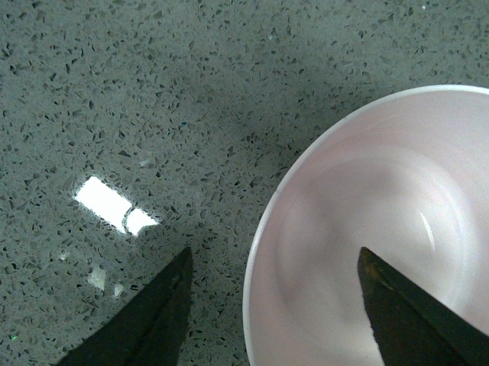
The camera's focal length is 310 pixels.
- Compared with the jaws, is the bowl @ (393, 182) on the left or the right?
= right
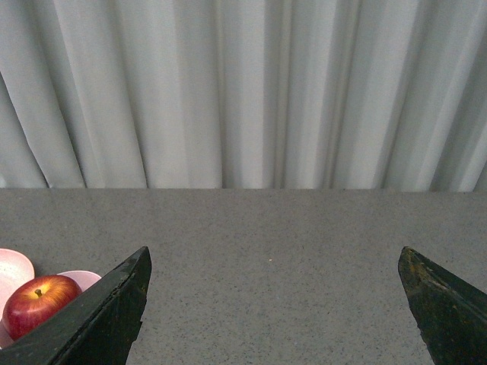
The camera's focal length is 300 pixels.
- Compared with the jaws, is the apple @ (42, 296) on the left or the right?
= left
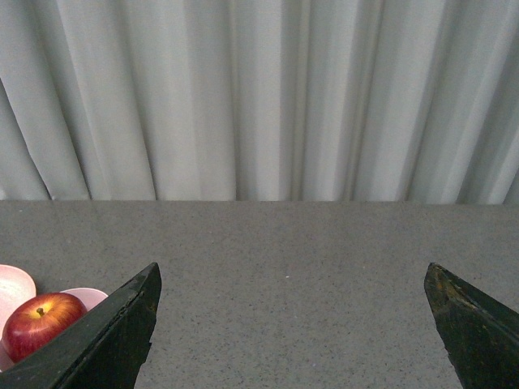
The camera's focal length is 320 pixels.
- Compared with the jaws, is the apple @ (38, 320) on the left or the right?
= left
